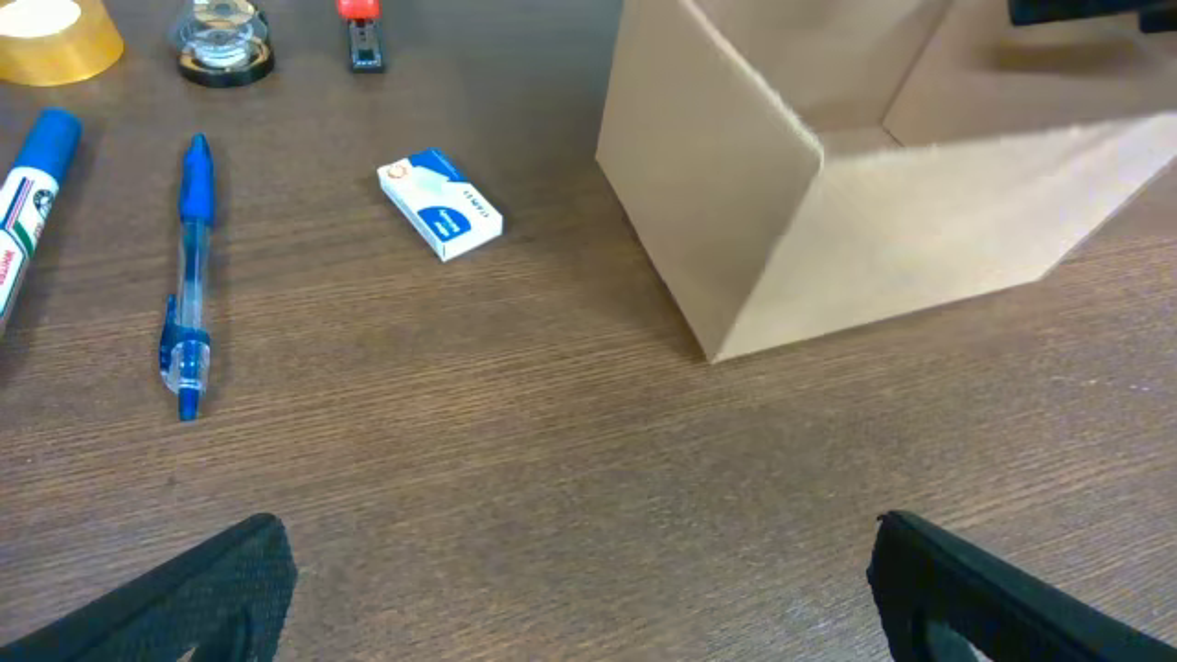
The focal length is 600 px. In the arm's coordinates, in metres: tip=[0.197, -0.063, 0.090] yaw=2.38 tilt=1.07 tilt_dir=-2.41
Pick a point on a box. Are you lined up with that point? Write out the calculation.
Box: pixel (447, 210)
Spot straight below the gripper: (534, 639)
Offset right in the image ≈ -0.047 m
Offset up in the image ≈ 0.160 m
Image right, in the arm's axes = (cos(yaw), sin(yaw)) = (cos(2.38), sin(2.38)) = (-0.724, 0.690)
Image up, in the arm's axes = (-sin(yaw), cos(yaw)) = (-0.690, -0.724)
Move = offset right · image right + offset up · image up = -0.047 · (-0.724, 0.690) + 0.160 · (-0.690, -0.724) = (-0.076, -0.148) m
Goal = tip + move = (0.197, -0.063) + (-0.076, -0.148) = (0.121, -0.211) m
Length of the move = √((-0.076)² + (-0.148)²) = 0.166 m
Lined up (within 0.02 m)? 0.166 ≥ 0.02, so no
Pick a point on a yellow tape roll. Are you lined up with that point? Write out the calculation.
Yellow tape roll: pixel (59, 34)
Spot straight below the gripper: (534, 639)
Offset right in the image ≈ -0.236 m
Offset up in the image ≈ 0.243 m
Image right, in the arm's axes = (cos(yaw), sin(yaw)) = (cos(2.38), sin(2.38)) = (-0.724, 0.690)
Image up, in the arm's axes = (-sin(yaw), cos(yaw)) = (-0.690, -0.724)
Move = offset right · image right + offset up · image up = -0.236 · (-0.724, 0.690) + 0.243 · (-0.690, -0.724) = (0.003, -0.339) m
Goal = tip + move = (0.197, -0.063) + (0.003, -0.339) = (0.200, -0.402) m
Length of the move = √(0.003² + (-0.339)²) = 0.339 m
Lined up (within 0.02 m)? 0.339 ≥ 0.02, so no
